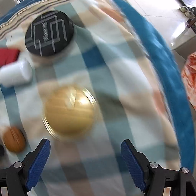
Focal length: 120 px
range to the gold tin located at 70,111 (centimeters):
12.4
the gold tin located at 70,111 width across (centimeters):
5.9
